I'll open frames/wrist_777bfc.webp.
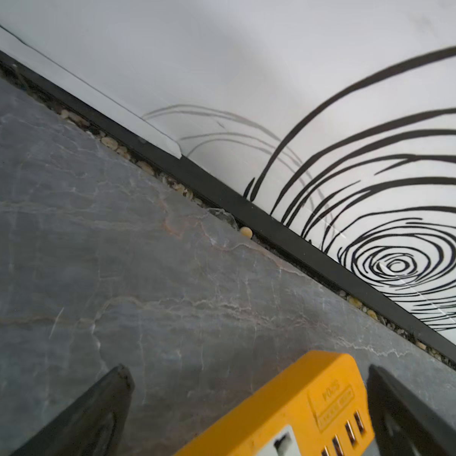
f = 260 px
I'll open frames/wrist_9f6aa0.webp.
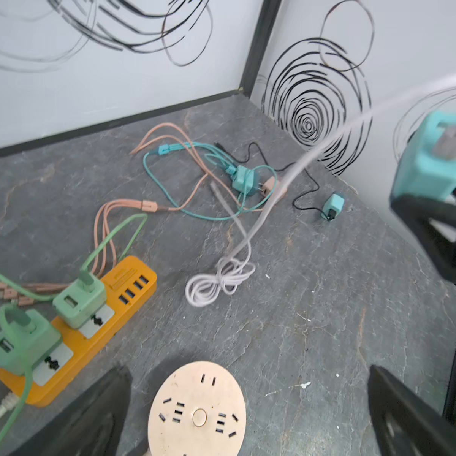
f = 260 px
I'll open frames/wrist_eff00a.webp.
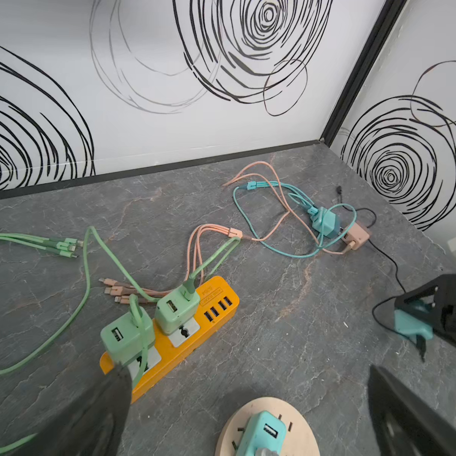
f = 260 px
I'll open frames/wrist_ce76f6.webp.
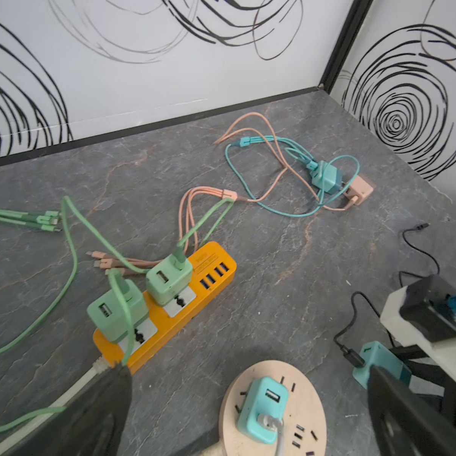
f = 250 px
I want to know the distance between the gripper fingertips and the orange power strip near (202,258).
219 millimeters
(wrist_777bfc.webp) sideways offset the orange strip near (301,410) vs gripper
29 millimeters right
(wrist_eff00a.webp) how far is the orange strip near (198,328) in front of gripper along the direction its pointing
156 millimeters
